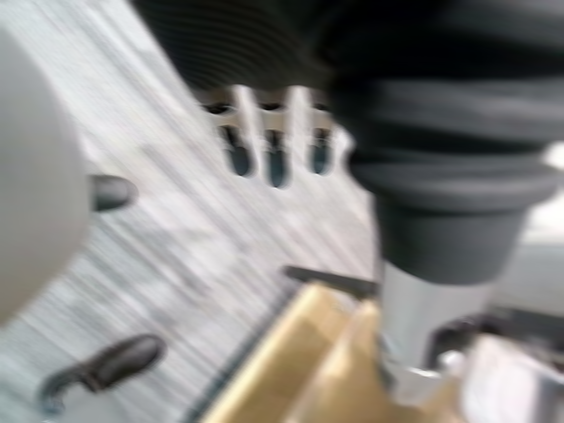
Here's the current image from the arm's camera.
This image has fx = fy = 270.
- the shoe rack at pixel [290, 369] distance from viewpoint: 547 millimetres
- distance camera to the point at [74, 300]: 480 millimetres
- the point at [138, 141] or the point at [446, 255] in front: The point at [446, 255]
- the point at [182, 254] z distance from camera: 571 millimetres
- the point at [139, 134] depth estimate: 545 millimetres
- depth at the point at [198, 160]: 597 millimetres
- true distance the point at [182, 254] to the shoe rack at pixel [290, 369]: 330 millimetres
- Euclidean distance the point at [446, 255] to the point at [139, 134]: 619 millimetres
